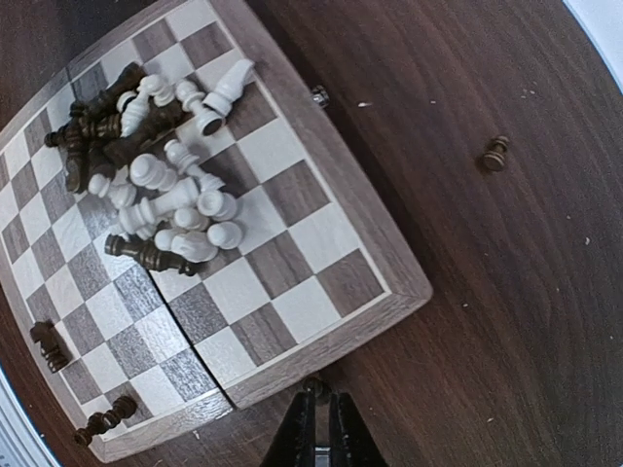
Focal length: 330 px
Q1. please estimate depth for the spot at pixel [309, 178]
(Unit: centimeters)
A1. 19.1 centimeters

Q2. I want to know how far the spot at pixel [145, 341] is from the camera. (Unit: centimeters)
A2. 18.5 centimeters

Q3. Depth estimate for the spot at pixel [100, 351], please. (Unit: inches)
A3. 7.2 inches

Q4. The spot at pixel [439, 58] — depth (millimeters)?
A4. 221 millimeters

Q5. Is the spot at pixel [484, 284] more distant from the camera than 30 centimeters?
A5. no

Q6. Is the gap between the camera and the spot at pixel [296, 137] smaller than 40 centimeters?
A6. yes

